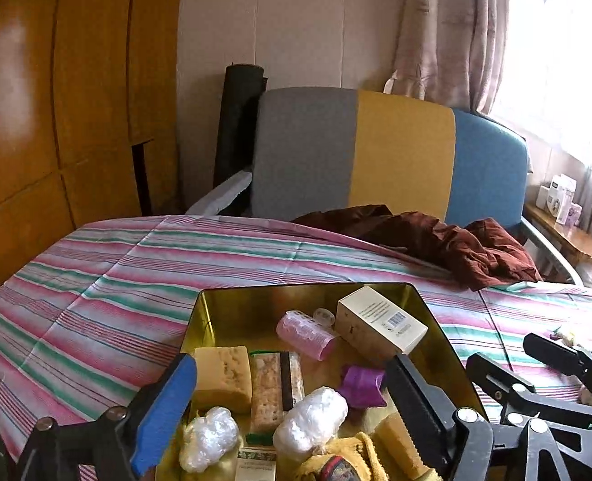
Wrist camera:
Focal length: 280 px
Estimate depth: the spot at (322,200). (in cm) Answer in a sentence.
The spot at (322,200) has a depth from the camera of 103.2 cm.

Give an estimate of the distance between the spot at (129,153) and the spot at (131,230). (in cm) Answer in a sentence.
The actual distance between the spot at (129,153) and the spot at (131,230) is close to 58.3 cm.

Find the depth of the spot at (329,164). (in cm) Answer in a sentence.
Along the camera's viewing axis, the spot at (329,164) is 99.3 cm out.

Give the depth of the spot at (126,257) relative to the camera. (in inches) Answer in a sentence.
The camera sees the spot at (126,257) at a depth of 19.0 in.

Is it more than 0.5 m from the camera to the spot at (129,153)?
Yes.

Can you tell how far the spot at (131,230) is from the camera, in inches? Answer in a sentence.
Seen from the camera, the spot at (131,230) lies at a depth of 23.0 in.

